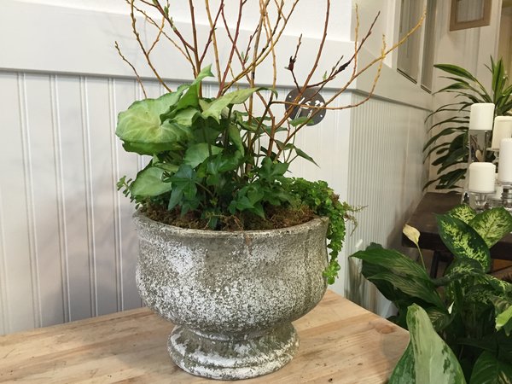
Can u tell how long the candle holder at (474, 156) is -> It's 0.2 m long.
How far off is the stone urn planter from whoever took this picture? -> I'd estimate 0.9 m.
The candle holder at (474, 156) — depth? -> Depth: 2.2 m.
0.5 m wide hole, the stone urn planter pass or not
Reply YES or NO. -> YES
